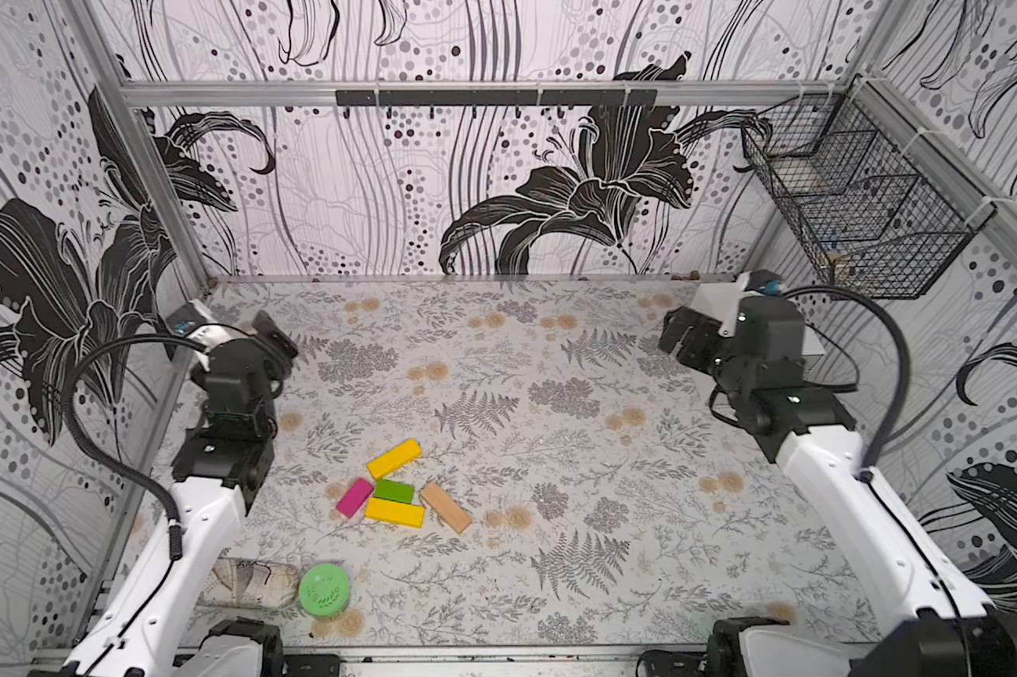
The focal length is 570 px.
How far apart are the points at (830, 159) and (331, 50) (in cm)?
84.9
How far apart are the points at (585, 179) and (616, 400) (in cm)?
42.6
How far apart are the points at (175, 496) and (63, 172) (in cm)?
56.9
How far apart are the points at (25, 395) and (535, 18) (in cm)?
89.9
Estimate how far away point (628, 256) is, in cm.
124.3
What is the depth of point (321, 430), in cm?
101.0
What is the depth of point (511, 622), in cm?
80.9
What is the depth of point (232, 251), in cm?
122.1
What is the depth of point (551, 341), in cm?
113.1
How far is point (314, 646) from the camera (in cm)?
79.0
